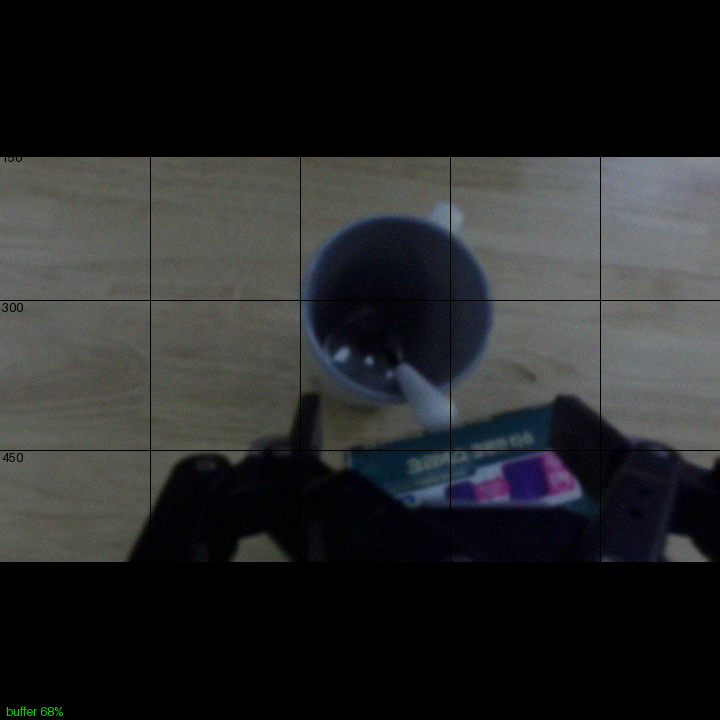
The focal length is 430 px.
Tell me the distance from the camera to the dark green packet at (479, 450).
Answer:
27.2 cm
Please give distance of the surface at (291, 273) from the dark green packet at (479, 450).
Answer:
17.9 cm
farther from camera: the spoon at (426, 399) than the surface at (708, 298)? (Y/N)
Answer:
N
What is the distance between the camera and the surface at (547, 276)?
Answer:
33.5 cm
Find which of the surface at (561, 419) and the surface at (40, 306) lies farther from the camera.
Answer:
the surface at (40, 306)
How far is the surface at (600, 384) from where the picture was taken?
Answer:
32.4 cm
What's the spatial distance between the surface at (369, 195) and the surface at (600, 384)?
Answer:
22.7 cm
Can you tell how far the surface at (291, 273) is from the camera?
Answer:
31.0 cm
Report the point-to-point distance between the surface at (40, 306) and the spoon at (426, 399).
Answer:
27.9 cm
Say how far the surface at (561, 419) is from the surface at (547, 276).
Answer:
21.5 cm
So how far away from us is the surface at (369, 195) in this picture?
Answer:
32.9 cm
